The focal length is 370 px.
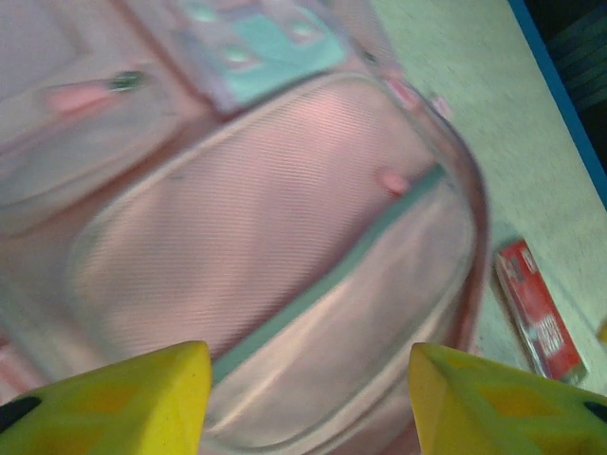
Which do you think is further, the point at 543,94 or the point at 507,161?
the point at 543,94

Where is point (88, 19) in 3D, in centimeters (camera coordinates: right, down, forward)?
(-12.5, -12.1, 21.2)

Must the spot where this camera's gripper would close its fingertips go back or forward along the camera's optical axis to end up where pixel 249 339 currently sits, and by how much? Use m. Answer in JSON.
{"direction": "forward", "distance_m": 0.080}

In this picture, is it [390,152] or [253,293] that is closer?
[253,293]

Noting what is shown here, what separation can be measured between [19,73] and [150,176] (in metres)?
0.093

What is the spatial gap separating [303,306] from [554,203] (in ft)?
1.445

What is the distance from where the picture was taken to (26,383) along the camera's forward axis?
173 mm

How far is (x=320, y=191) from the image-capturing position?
0.693 ft

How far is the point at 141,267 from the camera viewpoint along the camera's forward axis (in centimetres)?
17.1

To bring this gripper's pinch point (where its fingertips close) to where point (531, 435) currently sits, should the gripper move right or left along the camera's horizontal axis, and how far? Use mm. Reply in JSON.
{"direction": "right", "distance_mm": 34}

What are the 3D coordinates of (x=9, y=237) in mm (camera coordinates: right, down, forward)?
(-134, 5, 167)

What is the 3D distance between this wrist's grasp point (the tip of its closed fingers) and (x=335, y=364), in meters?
0.105

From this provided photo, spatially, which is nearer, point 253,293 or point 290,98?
point 253,293

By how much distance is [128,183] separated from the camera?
0.185m

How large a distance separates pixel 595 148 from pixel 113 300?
2.312ft

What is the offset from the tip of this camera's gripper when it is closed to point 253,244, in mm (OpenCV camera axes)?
(-27, -26, 95)

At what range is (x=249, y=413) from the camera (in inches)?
6.66

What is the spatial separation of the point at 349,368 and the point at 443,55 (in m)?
0.415

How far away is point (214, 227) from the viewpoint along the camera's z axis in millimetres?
183

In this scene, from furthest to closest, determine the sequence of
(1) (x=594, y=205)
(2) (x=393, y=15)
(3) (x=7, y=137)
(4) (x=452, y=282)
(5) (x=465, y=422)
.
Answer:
1. (1) (x=594, y=205)
2. (2) (x=393, y=15)
3. (4) (x=452, y=282)
4. (3) (x=7, y=137)
5. (5) (x=465, y=422)

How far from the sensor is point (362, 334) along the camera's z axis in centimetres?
19.7

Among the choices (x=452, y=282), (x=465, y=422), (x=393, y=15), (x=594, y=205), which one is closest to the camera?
(x=465, y=422)

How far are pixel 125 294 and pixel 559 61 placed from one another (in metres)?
0.713

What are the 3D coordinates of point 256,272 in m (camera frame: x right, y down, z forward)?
(-0.024, 0.023, 0.186)

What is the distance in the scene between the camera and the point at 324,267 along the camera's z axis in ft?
0.644

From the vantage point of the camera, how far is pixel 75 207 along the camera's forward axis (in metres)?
0.177

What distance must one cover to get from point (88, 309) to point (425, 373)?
14.5 cm
